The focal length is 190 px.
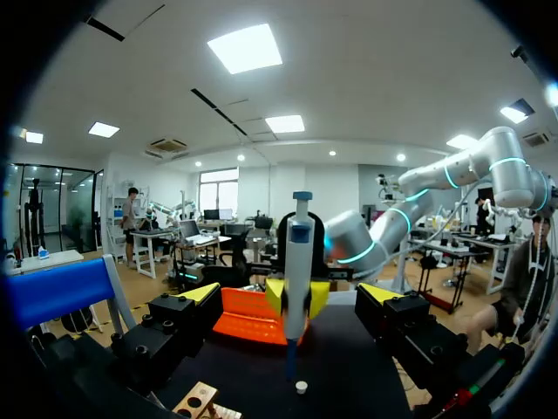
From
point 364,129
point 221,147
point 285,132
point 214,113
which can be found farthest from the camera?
point 221,147

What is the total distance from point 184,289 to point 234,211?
3.609 m

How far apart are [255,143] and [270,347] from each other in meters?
3.987

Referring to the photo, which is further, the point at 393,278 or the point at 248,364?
the point at 393,278

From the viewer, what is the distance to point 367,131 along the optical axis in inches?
120.49

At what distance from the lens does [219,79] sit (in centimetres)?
160.9

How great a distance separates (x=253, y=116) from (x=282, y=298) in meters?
3.106

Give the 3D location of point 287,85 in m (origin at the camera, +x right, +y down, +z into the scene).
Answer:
(-0.010, -1.651, 1.861)

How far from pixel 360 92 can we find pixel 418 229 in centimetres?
391.5

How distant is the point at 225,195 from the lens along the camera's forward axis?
546.0cm

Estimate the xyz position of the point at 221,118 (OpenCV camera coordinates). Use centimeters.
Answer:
(-108.9, -165.1, 259.0)

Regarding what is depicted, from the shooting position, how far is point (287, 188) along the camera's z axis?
5.249 metres

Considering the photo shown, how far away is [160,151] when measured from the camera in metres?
3.524

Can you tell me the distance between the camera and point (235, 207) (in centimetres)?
543.3

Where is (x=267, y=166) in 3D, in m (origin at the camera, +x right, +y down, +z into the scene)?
(-0.615, -1.543, 5.306)

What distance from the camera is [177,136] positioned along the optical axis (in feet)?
9.703

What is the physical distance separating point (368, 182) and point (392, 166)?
1007mm

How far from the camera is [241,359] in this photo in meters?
0.338

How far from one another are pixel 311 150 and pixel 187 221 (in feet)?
10.609

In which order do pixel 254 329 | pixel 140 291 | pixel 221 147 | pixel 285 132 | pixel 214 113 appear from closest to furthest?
pixel 254 329, pixel 140 291, pixel 214 113, pixel 285 132, pixel 221 147

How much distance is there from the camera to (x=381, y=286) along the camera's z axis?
2.125 m

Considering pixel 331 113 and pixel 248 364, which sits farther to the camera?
pixel 331 113

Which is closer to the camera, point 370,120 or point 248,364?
point 248,364
